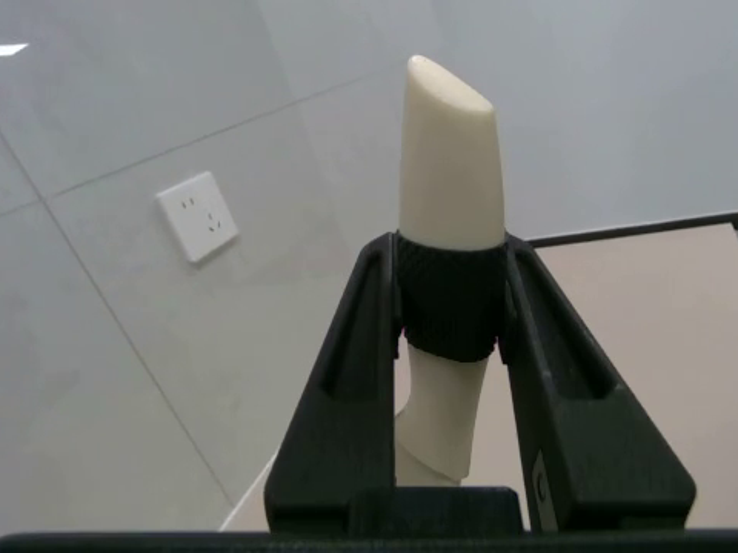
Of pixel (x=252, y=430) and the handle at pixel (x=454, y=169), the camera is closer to the handle at pixel (x=454, y=169).
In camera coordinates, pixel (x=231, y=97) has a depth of 61.2 cm.
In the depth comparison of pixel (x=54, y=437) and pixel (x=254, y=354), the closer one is pixel (x=54, y=437).
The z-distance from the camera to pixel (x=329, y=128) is 79.1 cm.
